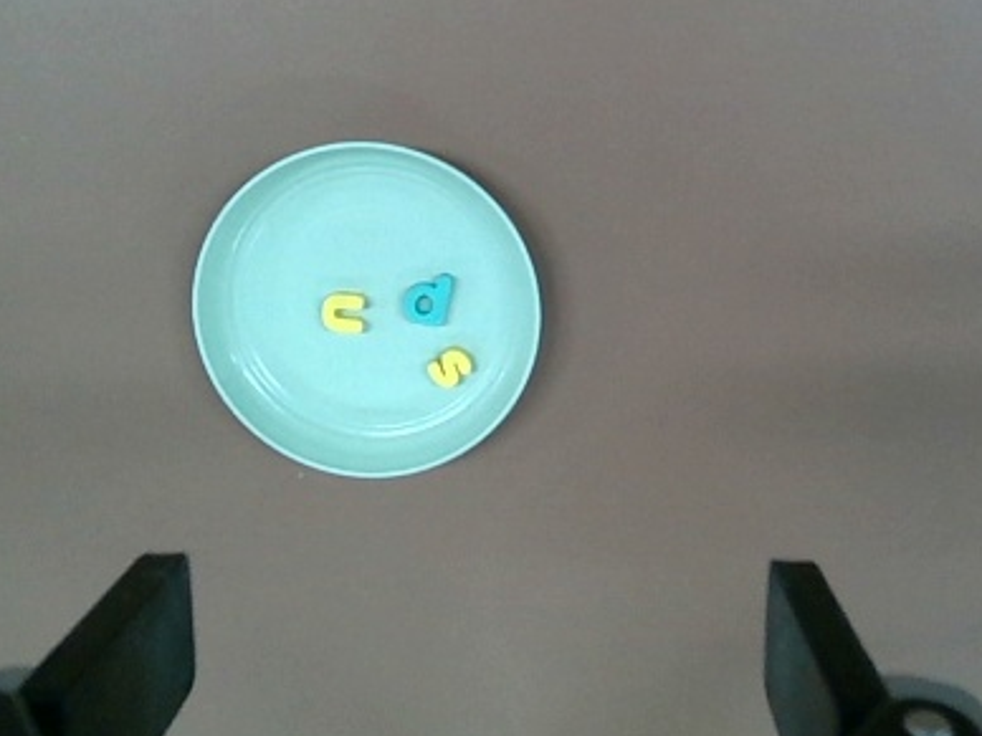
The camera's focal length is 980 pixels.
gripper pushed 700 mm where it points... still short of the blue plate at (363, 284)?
no

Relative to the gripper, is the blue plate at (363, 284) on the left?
yes

